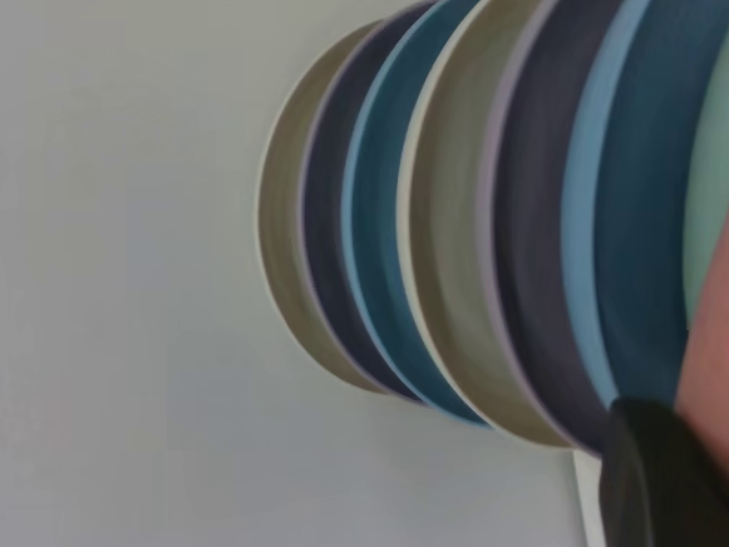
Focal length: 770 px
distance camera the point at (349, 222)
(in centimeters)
The depth is 29.4 cm.
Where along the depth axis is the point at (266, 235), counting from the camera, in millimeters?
I'd estimate 351 mm.
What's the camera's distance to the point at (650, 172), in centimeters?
It's about 20.5 cm away.
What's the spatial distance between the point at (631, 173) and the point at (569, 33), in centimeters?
Straight line: 5.5 cm.
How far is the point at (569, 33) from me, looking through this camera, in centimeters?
About 23.4 cm.
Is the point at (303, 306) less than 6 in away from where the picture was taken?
no
